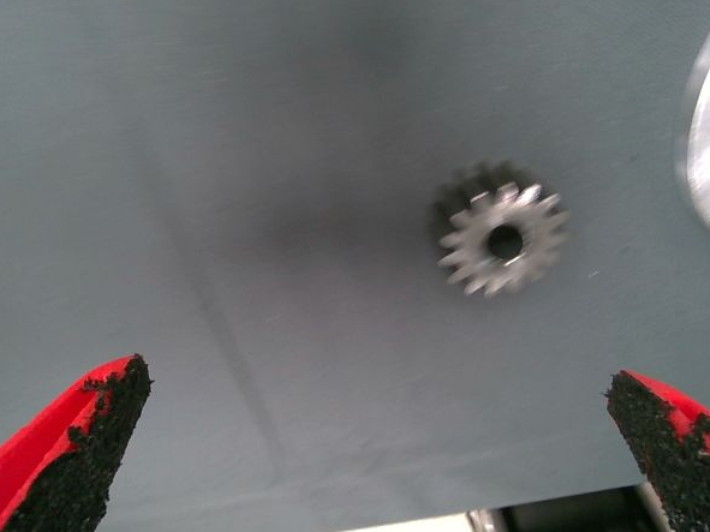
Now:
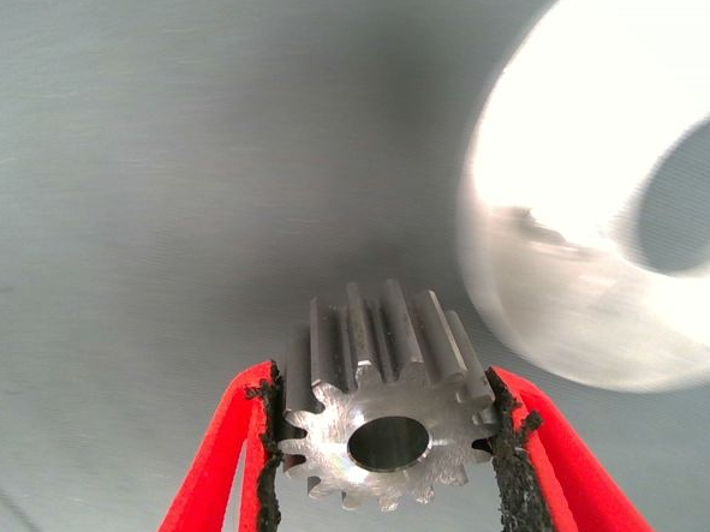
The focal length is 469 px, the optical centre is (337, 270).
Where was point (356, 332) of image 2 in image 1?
moved
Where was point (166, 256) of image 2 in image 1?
[448, 93]
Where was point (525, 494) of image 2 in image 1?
on the gripper
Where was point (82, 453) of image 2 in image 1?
[306, 280]
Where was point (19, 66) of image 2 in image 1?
out of view
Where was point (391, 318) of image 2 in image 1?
on the gripper
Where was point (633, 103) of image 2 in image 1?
out of view
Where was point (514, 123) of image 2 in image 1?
out of view
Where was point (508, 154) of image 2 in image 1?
out of view
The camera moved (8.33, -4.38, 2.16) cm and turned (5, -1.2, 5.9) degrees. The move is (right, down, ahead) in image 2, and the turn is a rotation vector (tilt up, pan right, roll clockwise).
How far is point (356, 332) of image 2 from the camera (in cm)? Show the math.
Match in image 1: it moved, so can't triangulate
Estimated depth: about 8.2 cm
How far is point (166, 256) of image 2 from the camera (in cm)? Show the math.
Match in image 1: (448, 93)
Lens distortion: small
Corrected for the turn = (448, 93) rotated by (-5, 1.2, -5.9) degrees = (439, 127)
Disparity in x = 439 - 166 = 273 px
Pixels from centre = 439 - 337 = 102 px
Depth = (focal length * move right - pixels from centre * move ahead) / disparity = (469 * 8.33 - 102 * 2.16) / 273 = (3906.77 - 220.32) / 273 = 3686.45 / 273 = 13.5 cm
